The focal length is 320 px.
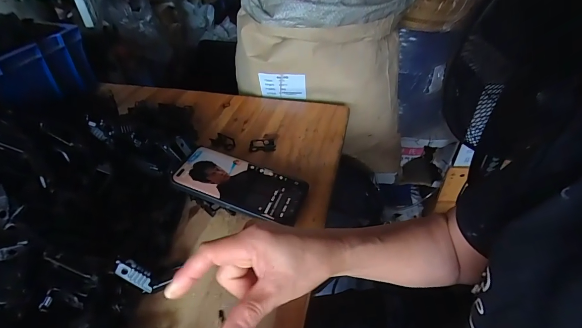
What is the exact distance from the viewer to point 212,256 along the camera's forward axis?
234 mm

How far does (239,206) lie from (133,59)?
1.015 metres

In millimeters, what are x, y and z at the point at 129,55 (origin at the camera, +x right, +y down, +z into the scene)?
(-565, -380, 1120)

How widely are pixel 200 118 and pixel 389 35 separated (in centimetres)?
38.2

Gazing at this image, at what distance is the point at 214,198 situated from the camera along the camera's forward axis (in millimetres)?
387

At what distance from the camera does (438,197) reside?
1142mm

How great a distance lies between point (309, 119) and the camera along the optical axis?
0.565m

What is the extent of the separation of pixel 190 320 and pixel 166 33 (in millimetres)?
1178

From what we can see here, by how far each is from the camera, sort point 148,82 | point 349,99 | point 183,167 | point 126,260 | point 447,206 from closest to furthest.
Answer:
point 126,260, point 183,167, point 349,99, point 447,206, point 148,82

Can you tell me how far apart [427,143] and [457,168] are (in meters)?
0.190

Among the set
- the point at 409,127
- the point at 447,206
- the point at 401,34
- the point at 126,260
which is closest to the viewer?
the point at 126,260

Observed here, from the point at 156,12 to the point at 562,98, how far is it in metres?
1.298

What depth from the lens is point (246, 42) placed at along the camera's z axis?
23.88 inches

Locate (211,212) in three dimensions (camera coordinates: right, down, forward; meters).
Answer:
(-0.099, 0.061, 0.399)

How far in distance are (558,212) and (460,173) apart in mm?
939

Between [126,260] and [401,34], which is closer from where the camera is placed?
[126,260]

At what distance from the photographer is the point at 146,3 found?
1.165 metres

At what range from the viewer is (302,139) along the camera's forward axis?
0.519 m

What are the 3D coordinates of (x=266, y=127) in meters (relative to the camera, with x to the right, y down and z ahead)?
(-0.042, -0.062, 0.552)

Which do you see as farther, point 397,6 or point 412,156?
point 412,156

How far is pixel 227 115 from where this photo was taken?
1.910 ft

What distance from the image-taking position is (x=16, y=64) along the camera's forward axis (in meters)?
0.497

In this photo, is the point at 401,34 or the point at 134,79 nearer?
the point at 401,34
